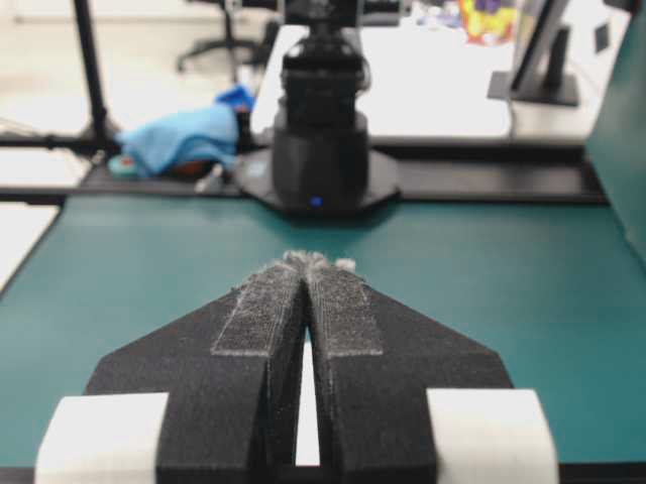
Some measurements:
Please report the distance between the lens and the point at [184, 187].

Around 84.0 cm.

Which is the more faraway one, the point at [349, 98] or the point at [605, 176]?

Farther: the point at [605, 176]

Work out how far the point at [584, 107] is from the camera's viewpoint.

That's 111.7 cm.

please estimate depth for the point at [85, 324]

Its depth is about 60.5 cm.

How far from the camera would you say the point at [508, 263] is?

Estimated at 70.5 cm.

Please report the distance between the lens and the point at [240, 241].

Looks like 73.5 cm.

Next, the distance between the point at [508, 263] and the point at [240, 241].

Roughly 29.3 cm.

Distance between the point at [184, 187] and the point at [349, 98] please

Close to 25.6 cm.

